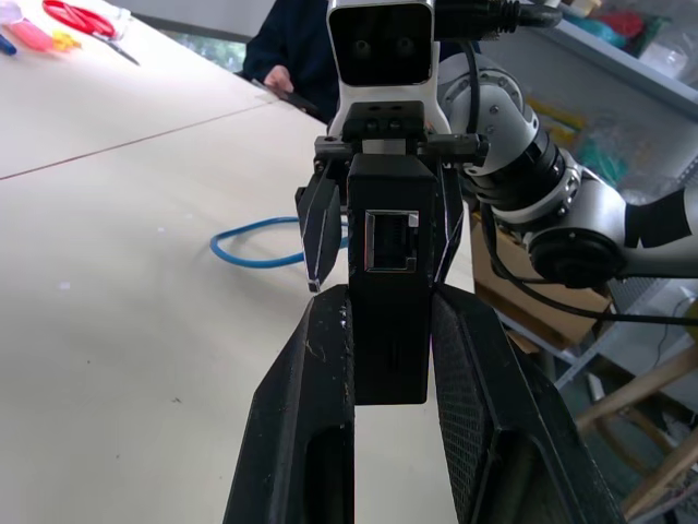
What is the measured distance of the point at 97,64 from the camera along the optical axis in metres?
0.482

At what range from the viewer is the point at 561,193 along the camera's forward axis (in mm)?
284

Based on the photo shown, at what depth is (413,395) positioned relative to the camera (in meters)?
0.102

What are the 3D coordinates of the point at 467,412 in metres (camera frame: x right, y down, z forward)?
(0.019, 0.023, 0.068)

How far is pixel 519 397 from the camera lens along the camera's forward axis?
0.063 meters

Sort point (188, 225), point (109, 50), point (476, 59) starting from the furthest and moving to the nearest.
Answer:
point (109, 50)
point (188, 225)
point (476, 59)

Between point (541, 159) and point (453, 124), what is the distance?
6.5 centimetres

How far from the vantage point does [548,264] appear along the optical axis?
1.021ft

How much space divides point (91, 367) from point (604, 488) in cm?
22.4

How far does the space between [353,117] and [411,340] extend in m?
0.120

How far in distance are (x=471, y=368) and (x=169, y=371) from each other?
0.200 m

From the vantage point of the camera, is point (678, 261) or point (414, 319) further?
point (678, 261)

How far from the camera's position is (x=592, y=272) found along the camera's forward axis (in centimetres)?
29.9

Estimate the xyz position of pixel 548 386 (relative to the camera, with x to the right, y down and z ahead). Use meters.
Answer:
(0.031, 0.019, 0.066)

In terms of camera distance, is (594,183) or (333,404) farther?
(594,183)

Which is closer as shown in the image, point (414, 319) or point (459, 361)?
point (459, 361)

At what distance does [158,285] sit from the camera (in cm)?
27.1

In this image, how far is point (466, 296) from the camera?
94 mm

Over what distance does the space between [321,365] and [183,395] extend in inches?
7.07

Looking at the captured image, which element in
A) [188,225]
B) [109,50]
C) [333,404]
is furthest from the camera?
[109,50]

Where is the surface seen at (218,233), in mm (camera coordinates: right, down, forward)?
(-102, -25, 344)

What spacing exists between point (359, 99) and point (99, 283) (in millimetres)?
182

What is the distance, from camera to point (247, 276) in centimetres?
31.6
